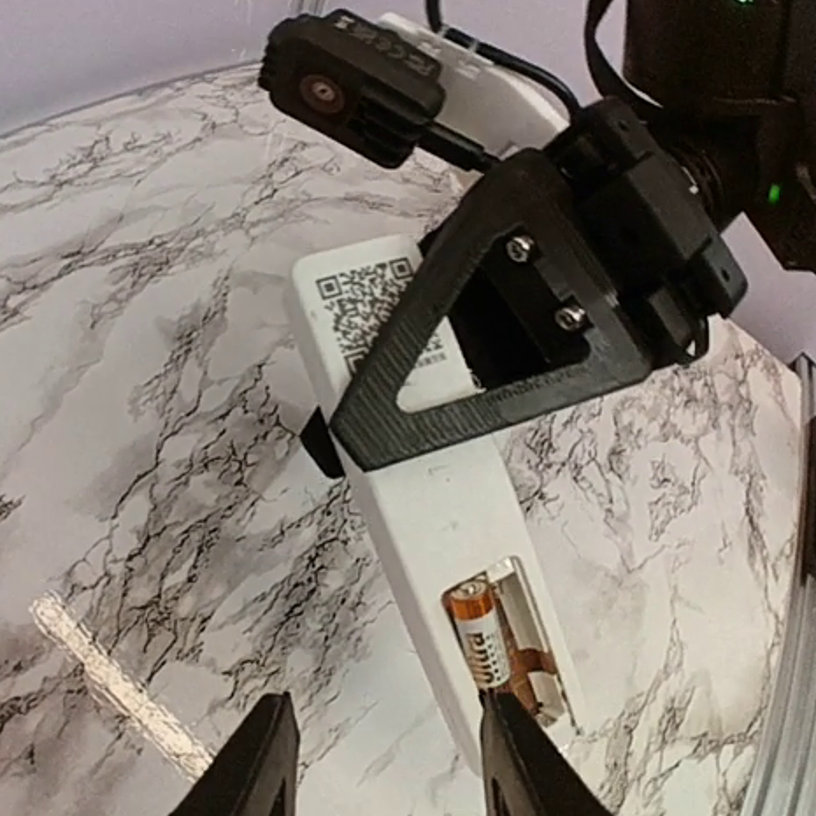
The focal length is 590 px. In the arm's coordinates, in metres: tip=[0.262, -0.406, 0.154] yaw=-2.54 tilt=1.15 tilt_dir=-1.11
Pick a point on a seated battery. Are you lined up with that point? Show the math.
Seated battery: at (474, 620)
Spot straight below the gripper: (279, 782)
Error right in the image: about 0.028 m
Error up in the image: about 0.030 m
Image right, in the arm's axes = (cos(yaw), sin(yaw)) = (cos(-2.54), sin(-2.54)) = (-0.824, -0.566)
Image up, in the arm's axes = (-sin(yaw), cos(yaw)) = (0.566, -0.824)
Move = error right * image right + error up * image up = 0.028 * (-0.824, -0.566) + 0.030 * (0.566, -0.824) = (-0.006, -0.041) m
Goal = tip + move = (0.262, -0.406) + (-0.006, -0.041) = (0.256, -0.447) m
Length of the move = sqrt((-0.006)^2 + (-0.041)^2) = 0.041 m
Lined up (within 0.02 m)? 0.041 >= 0.02, so no
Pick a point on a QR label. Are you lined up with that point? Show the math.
QR label: at (364, 304)
Spot straight below the gripper: (279, 782)
Error right in the image: about -0.010 m (as if seen from straight overhead; perspective puts the point's pixel right of the landing spot)
Error up in the image: about 0.090 m
Image right, in the arm's axes = (cos(yaw), sin(yaw)) = (cos(-2.54), sin(-2.54)) = (-0.824, -0.566)
Image up, in the arm's axes = (-sin(yaw), cos(yaw)) = (0.566, -0.824)
Move = error right * image right + error up * image up = -0.010 * (-0.824, -0.566) + 0.090 * (0.566, -0.824) = (0.059, -0.068) m
Goal = tip + move = (0.262, -0.406) + (0.059, -0.068) = (0.321, -0.474) m
Length of the move = sqrt(0.059^2 + (-0.068)^2) = 0.090 m
Lined up (within 0.02 m)? 0.090 >= 0.02, so no
